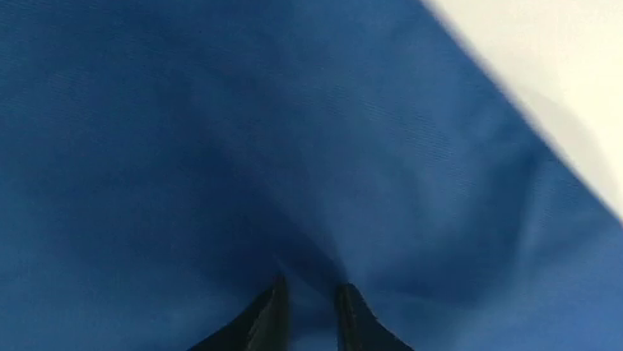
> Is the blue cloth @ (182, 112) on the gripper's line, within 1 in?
No.
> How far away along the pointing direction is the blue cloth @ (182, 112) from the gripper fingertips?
That'd be 0.7 in.
